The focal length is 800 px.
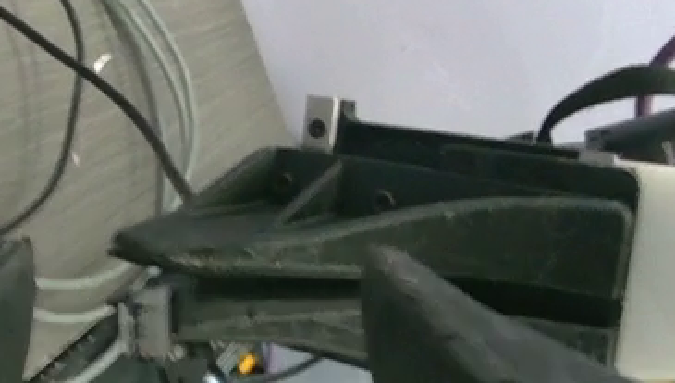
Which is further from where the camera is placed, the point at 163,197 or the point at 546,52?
the point at 546,52

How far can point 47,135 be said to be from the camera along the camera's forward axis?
48.1 centimetres

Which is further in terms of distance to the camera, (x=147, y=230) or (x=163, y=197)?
(x=163, y=197)

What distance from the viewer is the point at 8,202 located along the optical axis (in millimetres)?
438

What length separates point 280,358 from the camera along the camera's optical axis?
0.709m

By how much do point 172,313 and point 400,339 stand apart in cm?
7.0

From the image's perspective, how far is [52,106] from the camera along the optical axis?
49.2 cm

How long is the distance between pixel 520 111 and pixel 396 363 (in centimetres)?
71.7

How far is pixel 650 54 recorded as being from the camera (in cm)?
76.9

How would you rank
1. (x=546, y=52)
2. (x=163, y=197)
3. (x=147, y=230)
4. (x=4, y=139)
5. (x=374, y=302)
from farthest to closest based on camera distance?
1. (x=546, y=52)
2. (x=163, y=197)
3. (x=4, y=139)
4. (x=147, y=230)
5. (x=374, y=302)

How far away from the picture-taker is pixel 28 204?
453mm

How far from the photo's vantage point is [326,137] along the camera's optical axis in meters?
0.242

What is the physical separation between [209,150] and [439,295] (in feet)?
1.899

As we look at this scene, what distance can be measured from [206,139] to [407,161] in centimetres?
46.0

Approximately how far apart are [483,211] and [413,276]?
0.080 meters

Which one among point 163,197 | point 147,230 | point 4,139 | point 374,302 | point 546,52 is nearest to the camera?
point 374,302

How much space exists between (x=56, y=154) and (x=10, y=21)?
0.088 m

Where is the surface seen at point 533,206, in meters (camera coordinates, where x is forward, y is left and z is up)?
(0.200, -0.045, -0.003)

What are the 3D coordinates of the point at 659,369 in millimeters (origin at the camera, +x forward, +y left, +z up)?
(210, -77, -43)

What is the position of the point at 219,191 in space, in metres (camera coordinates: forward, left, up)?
(0.211, 0.032, 0.000)

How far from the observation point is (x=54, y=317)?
17.57 inches

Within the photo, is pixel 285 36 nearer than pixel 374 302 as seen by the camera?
No

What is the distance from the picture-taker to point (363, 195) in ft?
0.734
